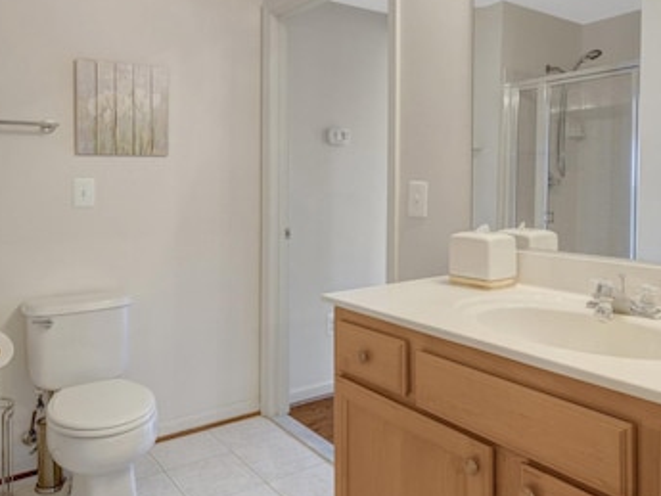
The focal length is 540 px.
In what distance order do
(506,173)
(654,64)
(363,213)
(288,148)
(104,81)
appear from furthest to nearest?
(363,213)
(288,148)
(104,81)
(506,173)
(654,64)

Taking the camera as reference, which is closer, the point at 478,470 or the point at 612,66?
the point at 478,470

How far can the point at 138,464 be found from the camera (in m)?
2.37

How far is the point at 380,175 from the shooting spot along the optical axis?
3.34 m

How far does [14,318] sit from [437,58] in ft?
6.25

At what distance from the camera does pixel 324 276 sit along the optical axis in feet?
10.4

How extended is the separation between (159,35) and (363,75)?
1.26 metres

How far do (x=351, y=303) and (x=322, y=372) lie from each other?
6.54 ft

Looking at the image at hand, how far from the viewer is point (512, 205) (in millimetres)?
1673

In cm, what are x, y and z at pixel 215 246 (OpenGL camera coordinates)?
(-57, 2, -263)

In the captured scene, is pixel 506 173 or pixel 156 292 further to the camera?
pixel 156 292

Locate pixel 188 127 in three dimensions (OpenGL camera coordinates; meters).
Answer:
(-0.68, 0.57, -2.48)

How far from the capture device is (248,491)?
7.14 feet

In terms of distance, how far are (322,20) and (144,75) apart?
3.74ft

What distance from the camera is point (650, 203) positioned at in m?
1.38

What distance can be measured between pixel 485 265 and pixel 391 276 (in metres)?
0.57

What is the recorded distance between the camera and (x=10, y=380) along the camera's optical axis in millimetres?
2167

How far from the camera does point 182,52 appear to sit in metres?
2.42

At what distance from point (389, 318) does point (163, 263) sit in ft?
5.02

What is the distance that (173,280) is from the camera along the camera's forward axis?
2.52 metres

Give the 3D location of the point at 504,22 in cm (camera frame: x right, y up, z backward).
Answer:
(53, 70, -162)

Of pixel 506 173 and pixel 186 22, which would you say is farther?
pixel 186 22

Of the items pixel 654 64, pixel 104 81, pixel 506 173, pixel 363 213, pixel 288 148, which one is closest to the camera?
pixel 654 64
